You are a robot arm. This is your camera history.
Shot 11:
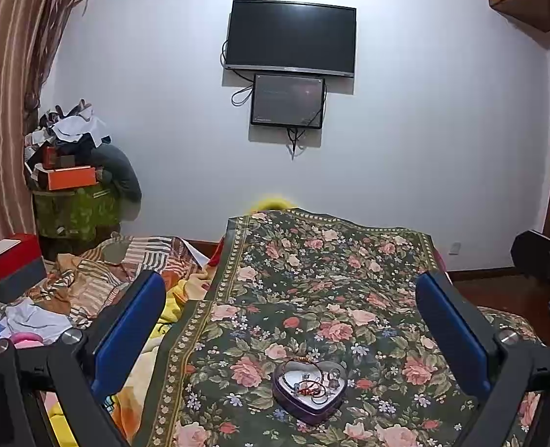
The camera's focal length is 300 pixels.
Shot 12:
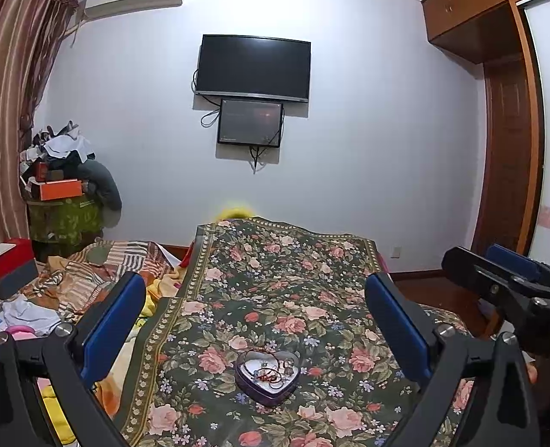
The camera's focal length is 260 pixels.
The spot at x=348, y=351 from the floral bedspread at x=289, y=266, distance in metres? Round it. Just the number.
0.5
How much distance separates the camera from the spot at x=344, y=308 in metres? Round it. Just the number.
0.6
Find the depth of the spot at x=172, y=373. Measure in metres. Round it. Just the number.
0.3
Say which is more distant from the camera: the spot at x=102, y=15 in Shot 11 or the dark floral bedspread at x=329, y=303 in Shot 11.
spot at x=102, y=15 in Shot 11
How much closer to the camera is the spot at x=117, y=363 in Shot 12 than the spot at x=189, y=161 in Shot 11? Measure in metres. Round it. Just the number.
1.4
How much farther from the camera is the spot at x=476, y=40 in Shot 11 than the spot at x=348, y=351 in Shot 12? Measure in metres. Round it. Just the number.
1.0
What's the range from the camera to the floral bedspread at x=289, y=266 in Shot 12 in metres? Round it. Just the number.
0.9
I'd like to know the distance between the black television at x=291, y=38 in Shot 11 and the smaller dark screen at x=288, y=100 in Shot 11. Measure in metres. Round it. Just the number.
0.4
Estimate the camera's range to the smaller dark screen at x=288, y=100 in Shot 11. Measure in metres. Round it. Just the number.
1.5
